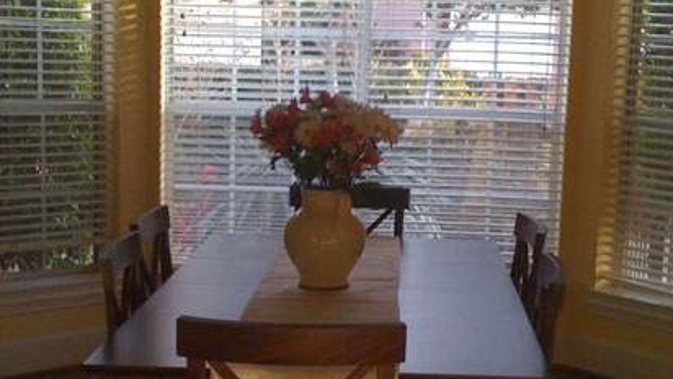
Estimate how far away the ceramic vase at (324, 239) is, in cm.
219.7
